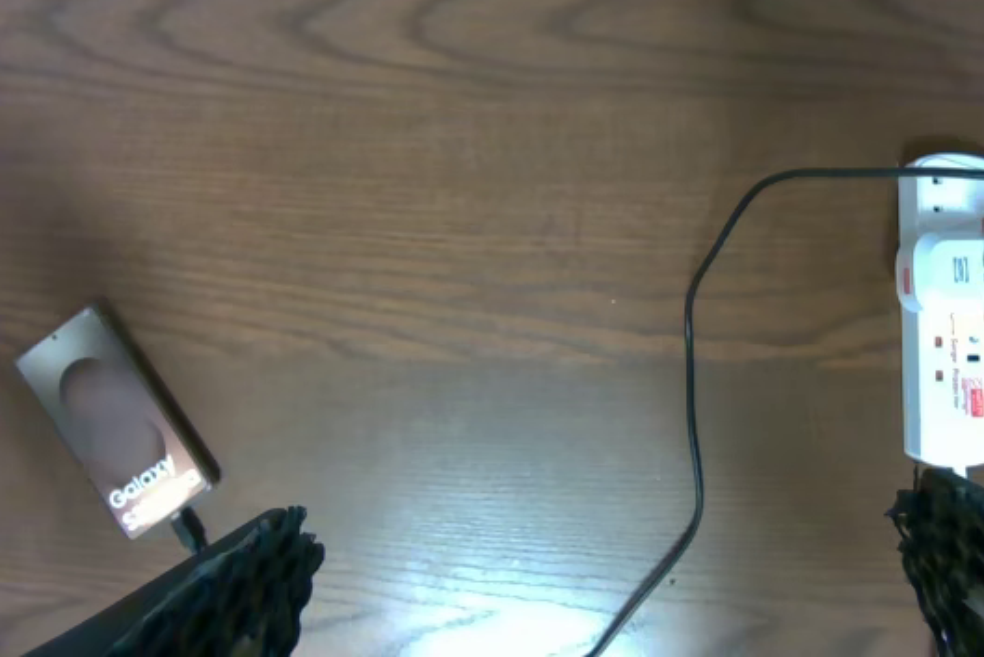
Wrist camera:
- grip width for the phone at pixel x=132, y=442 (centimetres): 7.9
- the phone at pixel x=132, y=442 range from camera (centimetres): 43.2
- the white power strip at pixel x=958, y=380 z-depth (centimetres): 39.5
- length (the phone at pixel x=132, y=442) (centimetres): 16.0
